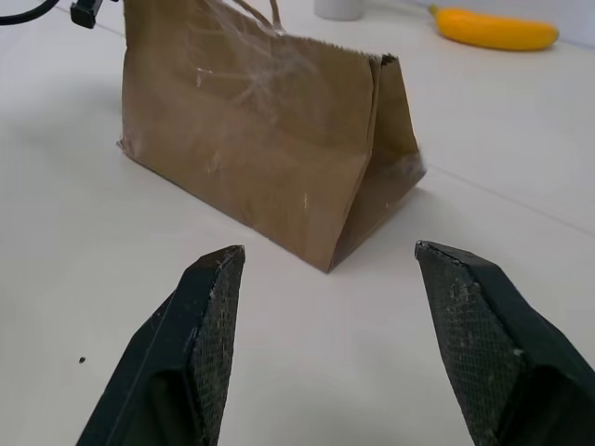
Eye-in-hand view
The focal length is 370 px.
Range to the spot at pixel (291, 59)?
Roughly 186 millimeters.
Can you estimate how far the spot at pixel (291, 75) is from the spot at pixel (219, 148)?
Straight line: 72 millimeters.
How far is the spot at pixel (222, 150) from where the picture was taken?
It's about 238 millimeters away.
